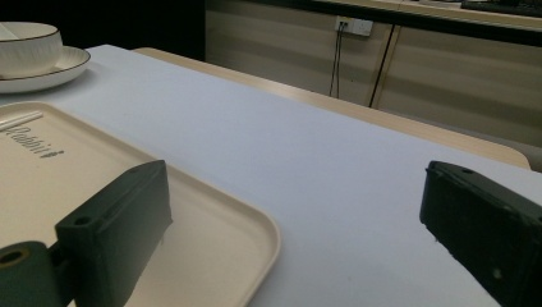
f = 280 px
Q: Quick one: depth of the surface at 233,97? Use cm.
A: The camera is 42.4 centimeters from the surface at 233,97.
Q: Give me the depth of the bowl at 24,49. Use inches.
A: Somewhere near 14.4 inches.
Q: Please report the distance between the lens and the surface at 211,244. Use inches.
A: The camera is 8.0 inches from the surface at 211,244.
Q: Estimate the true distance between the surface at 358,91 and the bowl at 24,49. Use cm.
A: It comes to 137.2 centimeters.
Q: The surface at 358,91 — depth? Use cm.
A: Somewhere near 147.1 centimeters.
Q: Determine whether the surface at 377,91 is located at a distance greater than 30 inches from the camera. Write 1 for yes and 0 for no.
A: 1
